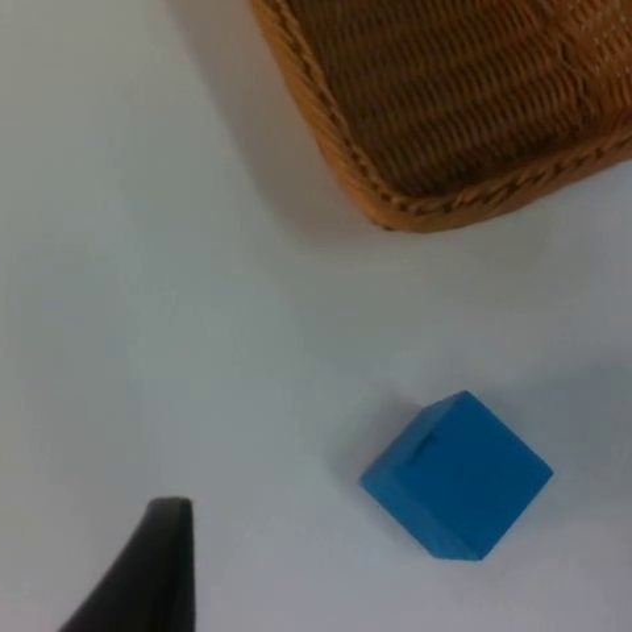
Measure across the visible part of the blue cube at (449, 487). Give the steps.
Real size ≈ 6.2 cm
Opposite edges: (408, 531), (506, 426)
Size in the image = √((506 - 408)² + (531 - 426)²) = 144 px
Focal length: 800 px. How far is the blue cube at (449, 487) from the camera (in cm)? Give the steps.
Distance from the camera = focal length × real size / size in the image = 800 × 6.2 / 144 = 34.4 cm
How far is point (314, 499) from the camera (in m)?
0.365
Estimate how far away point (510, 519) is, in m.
0.322
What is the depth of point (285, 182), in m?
0.408
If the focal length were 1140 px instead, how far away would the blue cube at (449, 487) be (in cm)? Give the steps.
Distance from the camera = focal length × real size / size in the image = 1140 × 6.2 / 144 = 49.1 cm
